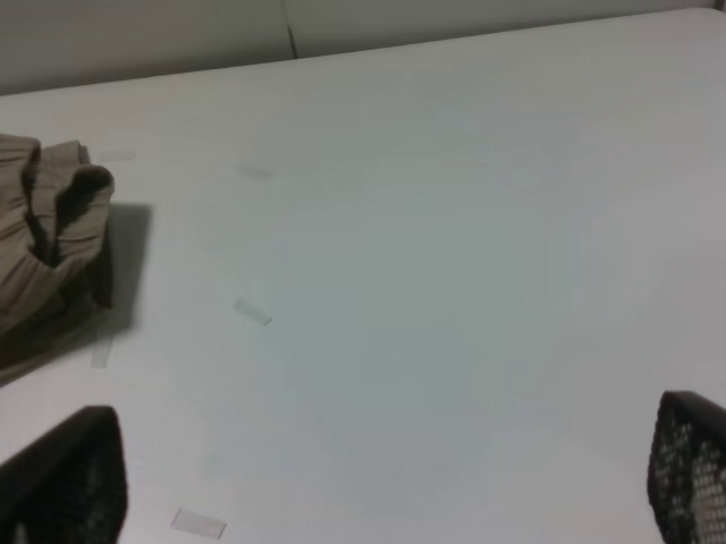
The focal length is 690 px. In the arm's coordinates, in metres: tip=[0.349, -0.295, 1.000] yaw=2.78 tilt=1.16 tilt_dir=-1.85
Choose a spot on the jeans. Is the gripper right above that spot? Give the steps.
Jeans: at (45, 238)
Where the gripper would land: below the picture
Gap right in the picture ≈ -0.237 m
Gap up in the picture ≈ 0.274 m
Picture right, in the arm's axes = (cos(yaw), sin(yaw)) = (cos(2.78), sin(2.78)) = (-0.935, 0.354)
Picture up, in the arm's axes = (-sin(yaw), cos(yaw)) = (-0.354, -0.935)
Move = gap right × picture right + gap up × picture up = -0.237 × (-0.935, 0.354) + 0.274 × (-0.354, -0.935) = (0.125, -0.340) m
Goal = tip + move = (0.349, -0.295) + (0.125, -0.340) = (0.474, -0.635) m
Distance to move = √(0.125² + (-0.340)²) = 0.362 m
Lined up (within 0.02 m)? 0.362 ≥ 0.02, so no
